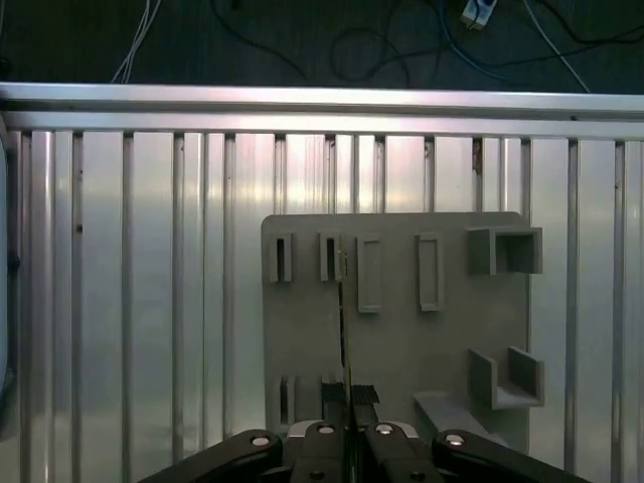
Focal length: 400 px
Which sits closer to the camera, pixel 162,456 or pixel 621,61, in this frame?
=> That would be pixel 162,456.
Of the two, pixel 604,67 and pixel 469,360, which is closest to the camera?
=> Pixel 469,360 sits closer.
What's the distance from my viewpoint to pixel 606,293 (m)?
=> It's roughly 0.324m from the lens.
